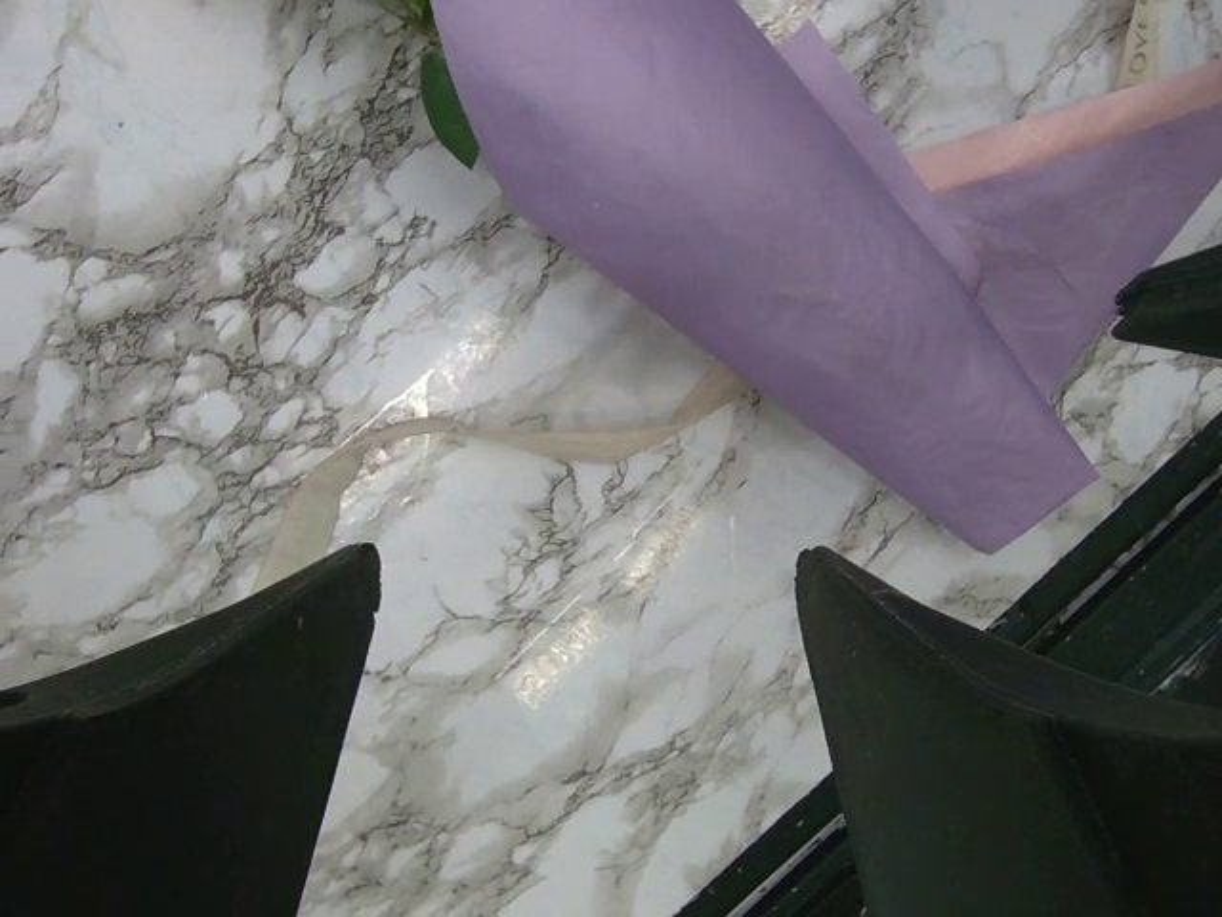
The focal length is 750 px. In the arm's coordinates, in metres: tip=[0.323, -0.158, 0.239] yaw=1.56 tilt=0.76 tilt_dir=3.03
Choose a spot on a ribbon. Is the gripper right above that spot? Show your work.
Ribbon: at (535, 444)
Spot straight below the gripper: (562, 454)
Gap right in the picture ≈ -0.013 m
Gap up in the picture ≈ 0.005 m
Picture right, in the arm's axes = (cos(yaw), sin(yaw)) = (cos(1.56), sin(1.56)) = (0.011, 1.000)
Picture up, in the arm's axes = (-sin(yaw), cos(yaw)) = (-1.000, 0.011)
Move = gap right × picture right + gap up × picture up = -0.013 × (0.011, 1.000) + 0.005 × (-1.000, 0.011) = (-0.005, -0.013) m
Goal = tip + move = (0.323, -0.158) + (-0.005, -0.013) = (0.318, -0.171) m
Length of the move = √((-0.005)² + (-0.013)²) = 0.014 m
Lined up (within 0.02 m)? 0.014 < 0.02, so yes
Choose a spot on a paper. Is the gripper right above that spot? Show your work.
Paper: at (802, 249)
Spot straight below the gripper: (562, 454)
Gap right in the picture ≈ 0.093 m
Gap up in the picture ≈ 0.087 m
Picture right, in the arm's axes = (cos(yaw), sin(yaw)) = (cos(1.56), sin(1.56)) = (0.011, 1.000)
Picture up, in the arm's axes = (-sin(yaw), cos(yaw)) = (-1.000, 0.011)
Move = gap right × picture right + gap up × picture up = 0.093 × (0.011, 1.000) + 0.087 × (-1.000, 0.011) = (-0.086, 0.094) m
Goal = tip + move = (0.323, -0.158) + (-0.086, 0.094) = (0.237, -0.064) m
Length of the move = √((-0.086)² + 0.094²) = 0.127 m
Lined up (within 0.02 m)? 0.127 ≥ 0.02, so no
